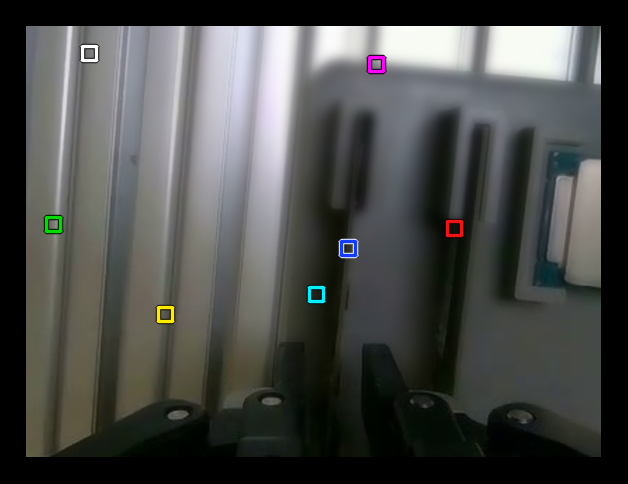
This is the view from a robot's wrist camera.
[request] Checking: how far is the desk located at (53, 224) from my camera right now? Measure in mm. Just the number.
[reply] 197
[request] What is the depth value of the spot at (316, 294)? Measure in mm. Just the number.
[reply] 199
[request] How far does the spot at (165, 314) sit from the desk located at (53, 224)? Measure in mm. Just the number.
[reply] 53
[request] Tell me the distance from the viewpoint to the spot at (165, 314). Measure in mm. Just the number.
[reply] 204
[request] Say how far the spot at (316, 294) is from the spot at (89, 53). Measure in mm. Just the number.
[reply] 119
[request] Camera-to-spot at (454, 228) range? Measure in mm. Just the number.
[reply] 186
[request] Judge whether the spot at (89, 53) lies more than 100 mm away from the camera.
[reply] Yes
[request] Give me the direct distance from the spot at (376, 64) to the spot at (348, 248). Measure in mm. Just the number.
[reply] 64
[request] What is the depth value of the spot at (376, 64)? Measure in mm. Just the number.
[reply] 187
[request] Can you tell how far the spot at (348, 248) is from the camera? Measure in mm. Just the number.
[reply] 186
